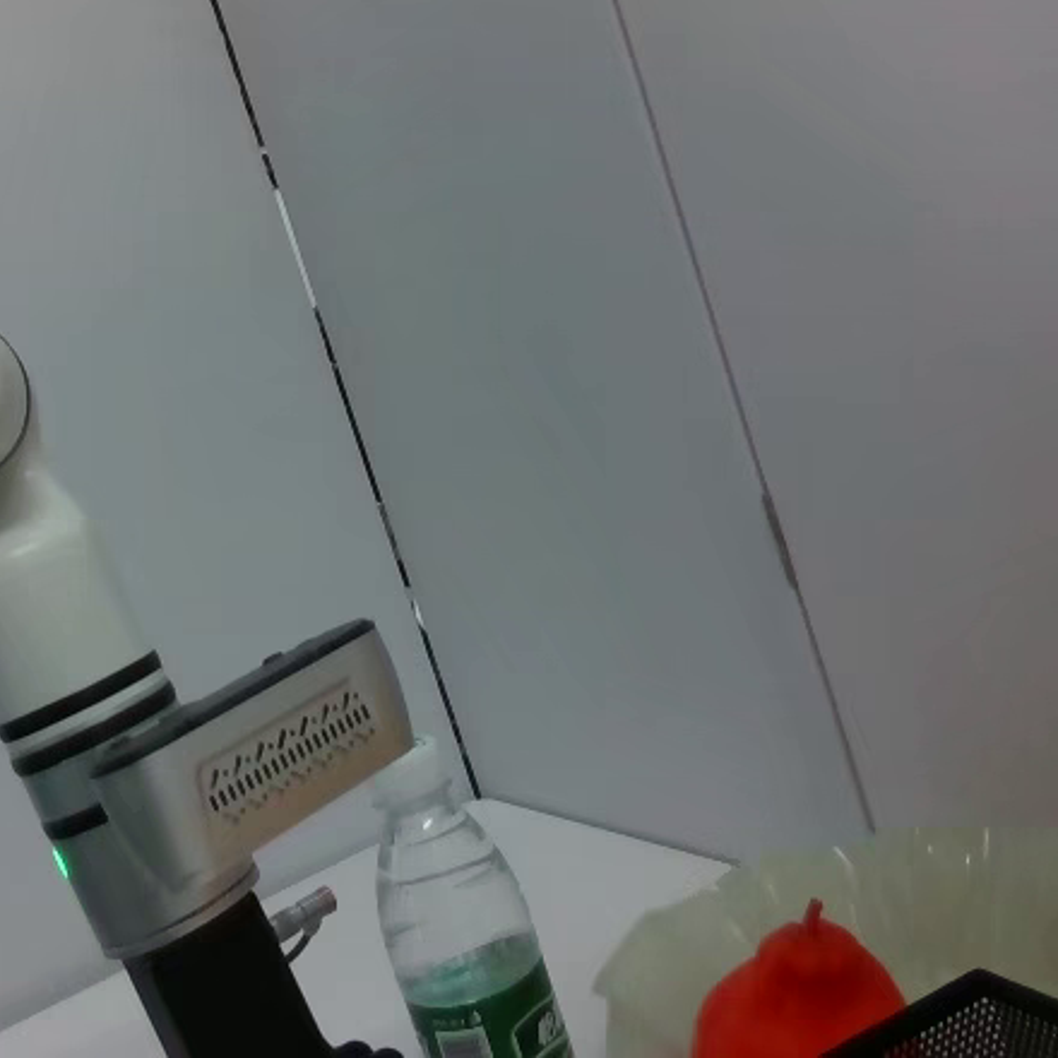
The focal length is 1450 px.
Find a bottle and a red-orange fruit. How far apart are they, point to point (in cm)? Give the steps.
Bottle: pixel (455, 936), depth ≈ 58.1 cm
Red-orange fruit: pixel (794, 987), depth ≈ 54.8 cm
Difference in the image plane ≈ 12.3 cm
Depth difference = 58.1 − 54.8 = 3.3 cm
Distance = √(difference in the image plane² + depth difference²) = √(12.3² + 3.3²) = 12.7 cm
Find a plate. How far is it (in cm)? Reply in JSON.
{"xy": [902, 888], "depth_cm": 64.8}
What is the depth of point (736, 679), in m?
0.76
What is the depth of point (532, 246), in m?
0.80
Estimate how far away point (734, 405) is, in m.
0.69
